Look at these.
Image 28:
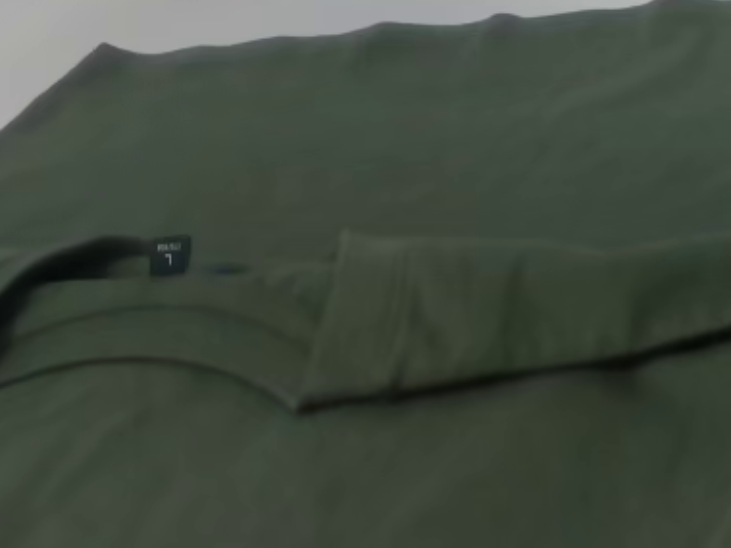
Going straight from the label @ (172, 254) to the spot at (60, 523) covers 150mm.
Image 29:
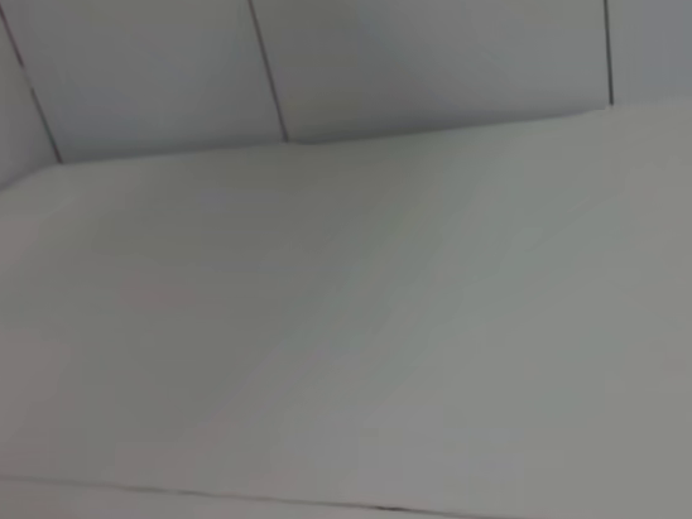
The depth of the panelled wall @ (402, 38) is 837mm.
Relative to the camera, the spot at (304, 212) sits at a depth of 740mm.
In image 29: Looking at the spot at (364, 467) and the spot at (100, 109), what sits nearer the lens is the spot at (364, 467).
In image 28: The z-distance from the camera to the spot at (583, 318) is 337mm.
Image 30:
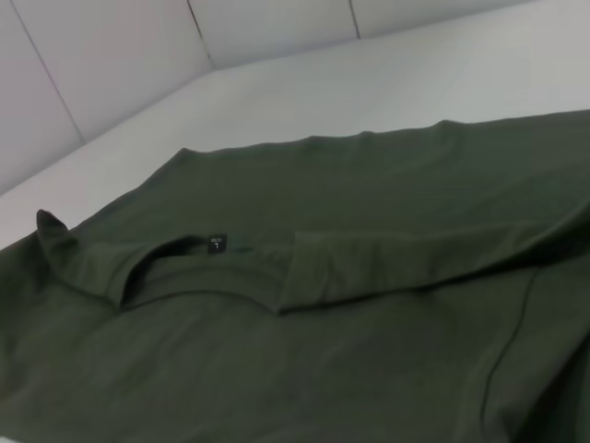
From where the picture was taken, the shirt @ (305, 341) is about 320mm away.
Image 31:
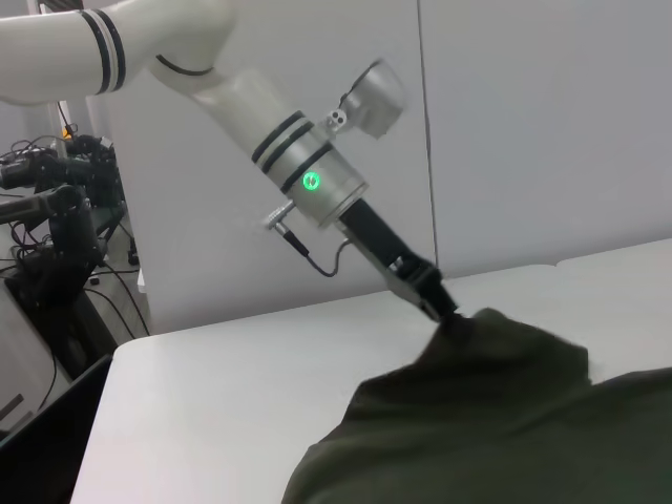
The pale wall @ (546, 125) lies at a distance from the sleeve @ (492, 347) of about 394mm.
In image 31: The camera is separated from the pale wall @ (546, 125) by 870mm.
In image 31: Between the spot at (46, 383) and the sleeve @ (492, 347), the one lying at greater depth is the spot at (46, 383).
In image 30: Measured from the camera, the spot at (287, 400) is 284mm away.
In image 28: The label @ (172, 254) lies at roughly 456mm from the camera.
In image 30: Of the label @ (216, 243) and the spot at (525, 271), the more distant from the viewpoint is the label @ (216, 243).
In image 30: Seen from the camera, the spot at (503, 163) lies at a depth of 442mm.
